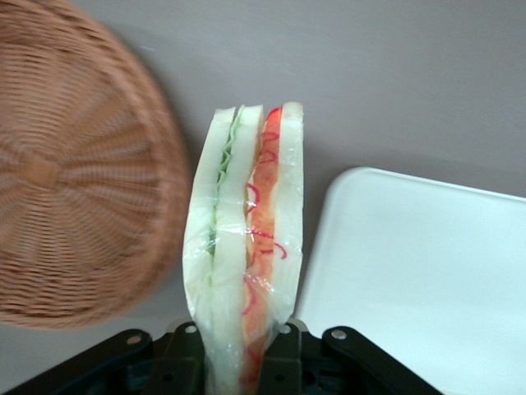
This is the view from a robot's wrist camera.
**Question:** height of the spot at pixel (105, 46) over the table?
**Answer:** 5.7 centimetres

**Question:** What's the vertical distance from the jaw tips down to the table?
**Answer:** 16.0 centimetres

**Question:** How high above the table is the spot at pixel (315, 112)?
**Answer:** 0.0 centimetres

